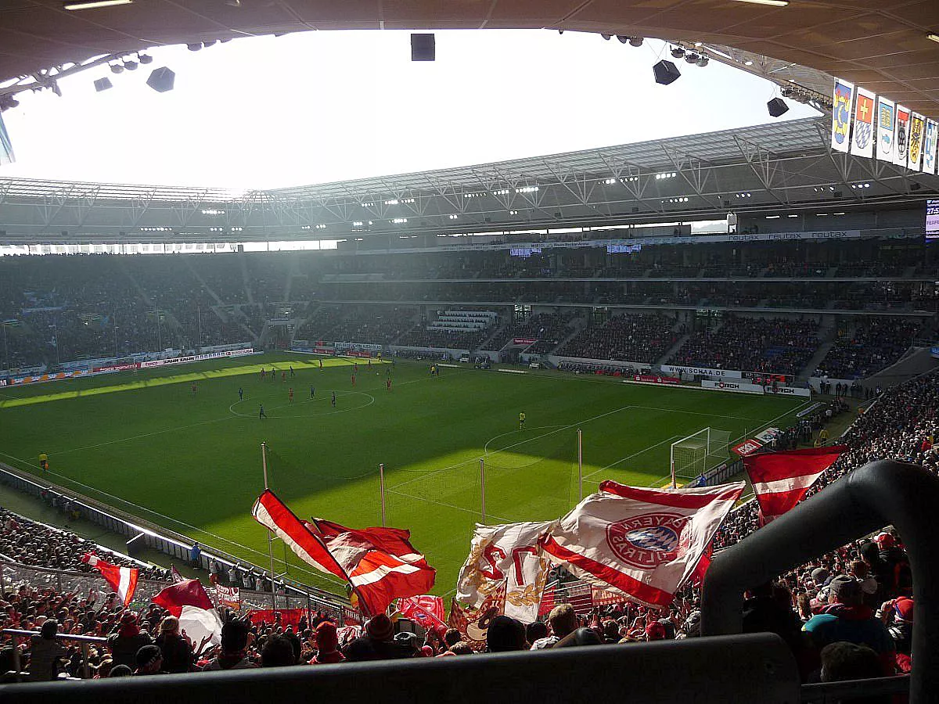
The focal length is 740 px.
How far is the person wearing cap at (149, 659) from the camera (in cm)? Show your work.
Edge pixels: (148, 644), (148, 675)
Actual span ≈ 22.1 cm
Span in the image = 675 - 644 = 31 px
Depth = focal length · actual span / span in the image = 740 · 22.1 / 31 = 527.5 cm
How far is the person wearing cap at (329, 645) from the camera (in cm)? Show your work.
Edge pixels: (326, 621), (326, 664)
Actual span ≈ 29.0 cm
Span in the image = 664 - 621 = 43 px
Depth = focal length · actual span / span in the image = 740 · 29.0 / 43 = 499.1 cm
